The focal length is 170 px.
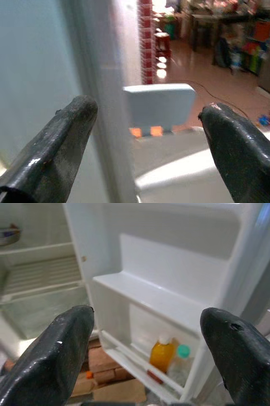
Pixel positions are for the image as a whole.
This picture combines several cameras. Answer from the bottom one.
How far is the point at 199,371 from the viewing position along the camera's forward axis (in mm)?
369

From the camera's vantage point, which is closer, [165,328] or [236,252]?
[236,252]

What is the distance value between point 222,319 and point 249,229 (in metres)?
0.16

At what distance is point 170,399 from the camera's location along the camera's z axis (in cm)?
47.7

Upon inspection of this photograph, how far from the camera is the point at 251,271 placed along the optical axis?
243 millimetres

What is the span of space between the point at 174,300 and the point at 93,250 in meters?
0.24

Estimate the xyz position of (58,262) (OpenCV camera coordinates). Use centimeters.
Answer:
(-37.4, -20.2, 82.4)

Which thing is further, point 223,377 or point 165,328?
point 165,328

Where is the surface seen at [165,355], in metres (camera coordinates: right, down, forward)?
(0.079, 0.136, 0.462)

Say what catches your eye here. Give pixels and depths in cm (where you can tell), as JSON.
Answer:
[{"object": "green-capped bottle", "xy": [181, 361]}, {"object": "orange bottle", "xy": [162, 355], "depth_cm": 46.5}]

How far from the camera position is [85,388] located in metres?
0.82

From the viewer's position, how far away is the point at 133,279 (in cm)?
44.5

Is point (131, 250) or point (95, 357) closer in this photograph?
point (131, 250)

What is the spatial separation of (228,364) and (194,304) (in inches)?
11.41

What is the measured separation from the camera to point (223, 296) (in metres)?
0.24

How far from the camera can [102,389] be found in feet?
2.54

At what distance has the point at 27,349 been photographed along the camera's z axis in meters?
0.06

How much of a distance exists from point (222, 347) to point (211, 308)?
21 mm
